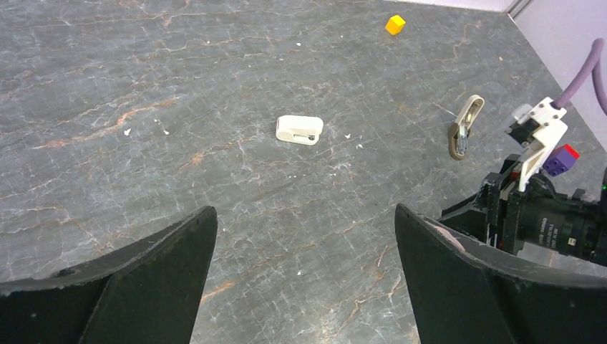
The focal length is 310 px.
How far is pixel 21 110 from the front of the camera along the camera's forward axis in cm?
38.1

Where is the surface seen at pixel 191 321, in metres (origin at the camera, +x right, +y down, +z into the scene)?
(-0.044, 0.056, 0.116)

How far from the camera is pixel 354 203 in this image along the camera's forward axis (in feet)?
1.46

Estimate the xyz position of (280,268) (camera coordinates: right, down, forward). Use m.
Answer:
(-0.034, 0.116, 0.378)

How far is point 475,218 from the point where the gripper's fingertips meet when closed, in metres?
0.26

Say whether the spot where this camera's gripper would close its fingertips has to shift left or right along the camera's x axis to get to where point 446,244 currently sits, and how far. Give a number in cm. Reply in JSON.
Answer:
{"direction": "right", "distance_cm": 4.4}

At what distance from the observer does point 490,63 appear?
69.7 cm

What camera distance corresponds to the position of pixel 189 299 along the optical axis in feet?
0.37

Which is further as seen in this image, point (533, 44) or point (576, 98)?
point (533, 44)

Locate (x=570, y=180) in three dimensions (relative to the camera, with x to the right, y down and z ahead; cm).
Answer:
(50.4, 1.5, 58.9)

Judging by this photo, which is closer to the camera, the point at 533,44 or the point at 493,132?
the point at 493,132

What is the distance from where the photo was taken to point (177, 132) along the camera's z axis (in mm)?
422

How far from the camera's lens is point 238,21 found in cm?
54.5

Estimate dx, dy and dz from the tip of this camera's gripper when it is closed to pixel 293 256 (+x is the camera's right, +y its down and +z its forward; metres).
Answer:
(-0.016, 0.086, 0.239)

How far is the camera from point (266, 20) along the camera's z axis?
56.5cm

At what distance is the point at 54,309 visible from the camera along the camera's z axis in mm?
54

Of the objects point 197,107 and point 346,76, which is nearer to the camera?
point 197,107

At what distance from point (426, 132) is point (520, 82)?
0.34 meters

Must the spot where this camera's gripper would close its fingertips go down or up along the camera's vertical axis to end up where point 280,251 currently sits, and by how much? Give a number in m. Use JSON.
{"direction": "down", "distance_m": 0.079}

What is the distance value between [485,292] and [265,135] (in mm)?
406

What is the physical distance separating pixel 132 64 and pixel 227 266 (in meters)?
0.33

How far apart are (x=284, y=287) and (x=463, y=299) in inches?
12.27

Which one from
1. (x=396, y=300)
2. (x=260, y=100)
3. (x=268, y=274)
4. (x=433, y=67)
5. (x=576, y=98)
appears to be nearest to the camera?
(x=268, y=274)

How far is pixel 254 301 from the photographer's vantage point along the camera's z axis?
354mm

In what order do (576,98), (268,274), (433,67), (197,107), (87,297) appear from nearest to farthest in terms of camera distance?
(87,297) → (268,274) → (197,107) → (433,67) → (576,98)

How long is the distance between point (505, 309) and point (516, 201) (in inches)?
10.66

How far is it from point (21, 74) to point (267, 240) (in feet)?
1.27
